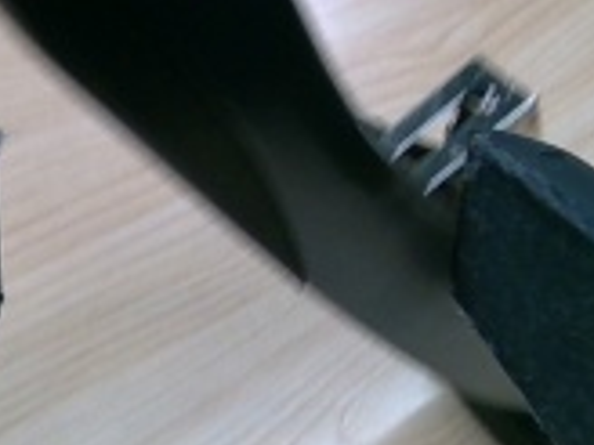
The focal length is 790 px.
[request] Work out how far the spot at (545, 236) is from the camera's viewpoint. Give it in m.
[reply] 0.088 metres.
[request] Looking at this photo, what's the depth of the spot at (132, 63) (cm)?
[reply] 7.8 centimetres.
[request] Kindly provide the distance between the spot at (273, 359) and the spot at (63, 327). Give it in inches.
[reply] 2.9 inches.
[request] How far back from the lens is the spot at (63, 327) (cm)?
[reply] 27.2 centimetres.
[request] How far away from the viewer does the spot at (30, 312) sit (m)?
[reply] 0.275 metres.
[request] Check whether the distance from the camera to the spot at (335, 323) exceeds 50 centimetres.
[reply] No.
